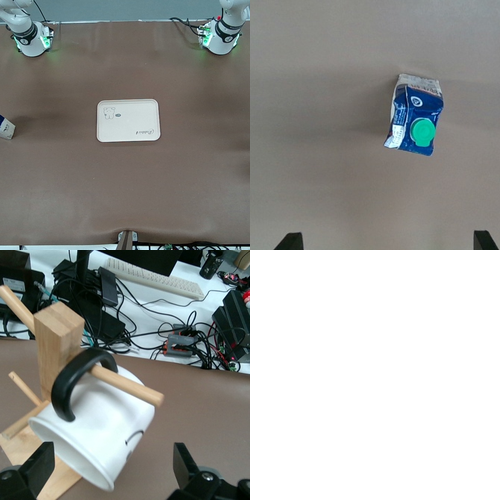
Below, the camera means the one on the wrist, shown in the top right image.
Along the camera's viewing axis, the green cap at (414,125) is 0.367 meters out.
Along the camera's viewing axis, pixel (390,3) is 0.512 meters out.
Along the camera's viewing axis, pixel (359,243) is 0.682 meters out.
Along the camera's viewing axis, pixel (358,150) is 0.607 meters out.
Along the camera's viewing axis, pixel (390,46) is 0.535 meters out.
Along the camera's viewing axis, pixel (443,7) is 0.501 meters out.
